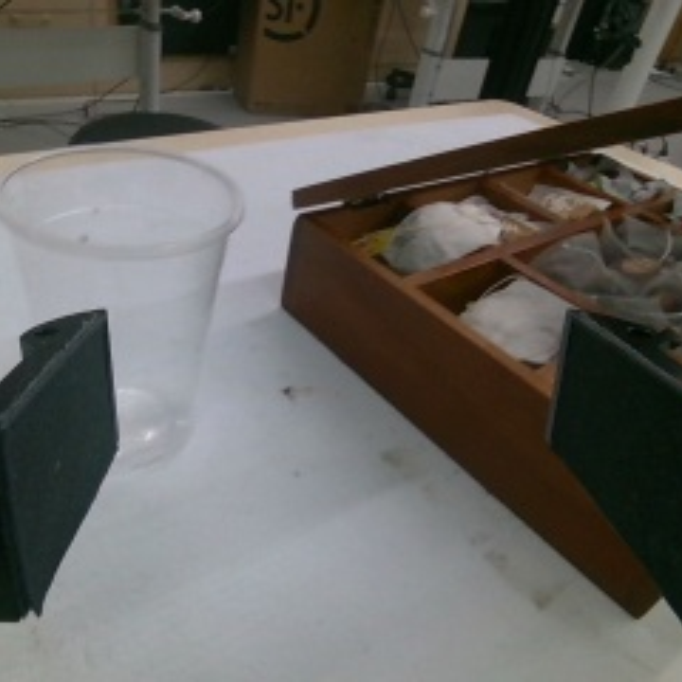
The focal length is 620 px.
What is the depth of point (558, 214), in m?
0.320
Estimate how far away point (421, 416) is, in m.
0.250
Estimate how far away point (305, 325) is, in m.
0.297
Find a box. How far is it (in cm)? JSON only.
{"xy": [305, 46], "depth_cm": 262.5}
